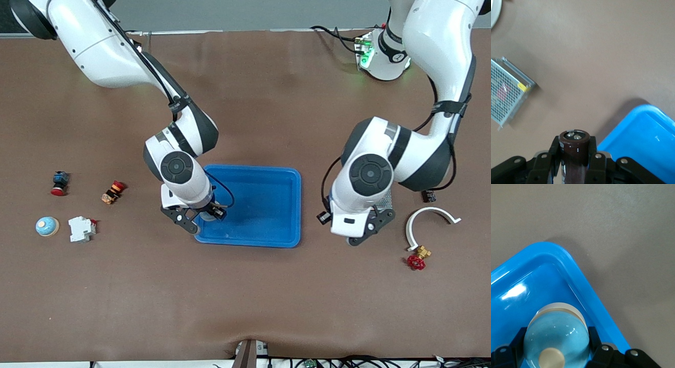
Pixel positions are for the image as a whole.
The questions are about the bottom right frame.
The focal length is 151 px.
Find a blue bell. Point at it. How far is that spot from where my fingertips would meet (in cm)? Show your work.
Where the fingertips would meet: at (558, 333), depth ≈ 16.4 cm
Blue bell: at (556, 339), depth ≈ 11.7 cm
Forward = object depth − fingertip depth = 11.7 − 16.4 = -4.7 cm
Right of the fingertips ≈ 0.2 cm
Down from the fingertips ≈ -1.2 cm
Total distance = √(forward² + right² + down²) = √((-4.7)² + 0.2² + (-1.2)²) = 4.9 cm
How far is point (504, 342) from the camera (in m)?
0.213
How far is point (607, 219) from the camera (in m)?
0.185
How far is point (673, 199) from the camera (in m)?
0.177
